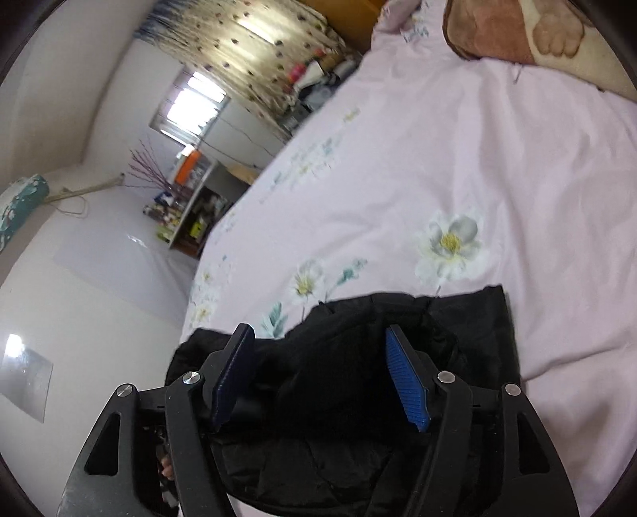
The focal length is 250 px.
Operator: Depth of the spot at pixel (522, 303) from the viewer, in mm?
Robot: The camera is 161 millimeters from the spot at pixel (522, 303).
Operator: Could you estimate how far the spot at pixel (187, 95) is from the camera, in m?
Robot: That's 1.413 meters.
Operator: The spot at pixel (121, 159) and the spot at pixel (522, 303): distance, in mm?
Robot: Just about 2565 millimeters.
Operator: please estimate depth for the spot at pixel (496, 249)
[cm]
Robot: I'd say 20.3 centimeters.
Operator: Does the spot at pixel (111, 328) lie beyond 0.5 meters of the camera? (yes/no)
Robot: Yes.
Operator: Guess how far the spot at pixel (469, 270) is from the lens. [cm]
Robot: The depth is 22.5 centimeters.
